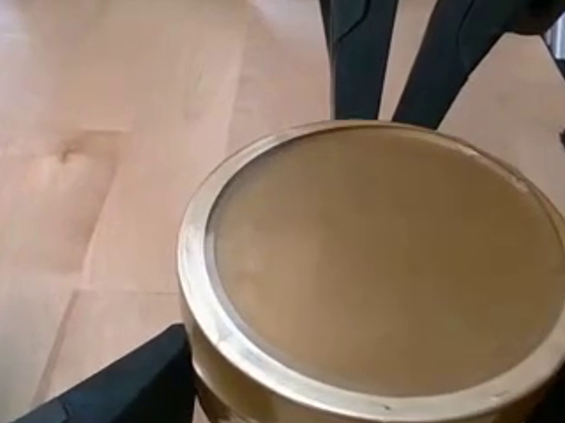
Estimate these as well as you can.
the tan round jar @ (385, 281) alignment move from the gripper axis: Right: 0.1 in; up: 1.0 in
